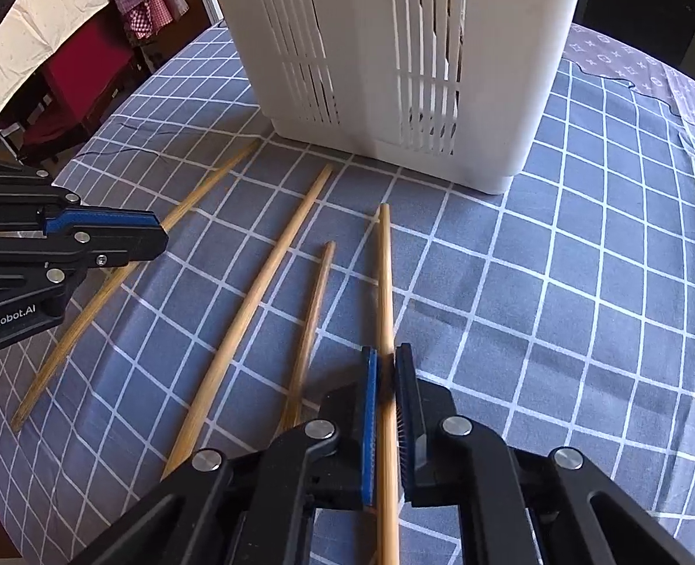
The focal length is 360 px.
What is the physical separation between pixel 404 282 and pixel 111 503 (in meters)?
0.18

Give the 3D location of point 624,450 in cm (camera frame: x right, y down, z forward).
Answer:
(10.7, 6.8, 9.9)

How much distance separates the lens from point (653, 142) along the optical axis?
155 millimetres

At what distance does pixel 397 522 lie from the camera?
0.10m

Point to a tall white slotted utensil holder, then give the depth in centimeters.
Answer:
(384,3), 8.8 centimeters

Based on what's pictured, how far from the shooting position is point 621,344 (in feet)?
0.38

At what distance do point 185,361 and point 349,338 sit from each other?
0.07m

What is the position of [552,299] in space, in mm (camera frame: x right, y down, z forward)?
(84, 7, 130)

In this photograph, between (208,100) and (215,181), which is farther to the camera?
(208,100)

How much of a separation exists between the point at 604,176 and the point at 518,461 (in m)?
0.16

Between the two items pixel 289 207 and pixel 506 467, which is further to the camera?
pixel 289 207

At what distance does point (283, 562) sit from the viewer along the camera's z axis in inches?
1.91

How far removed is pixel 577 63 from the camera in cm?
19.2

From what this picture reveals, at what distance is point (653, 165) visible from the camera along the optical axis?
0.15 meters

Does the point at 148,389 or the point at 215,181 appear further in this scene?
the point at 215,181

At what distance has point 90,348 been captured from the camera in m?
0.15

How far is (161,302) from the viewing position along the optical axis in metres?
0.16

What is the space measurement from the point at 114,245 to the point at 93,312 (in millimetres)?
54
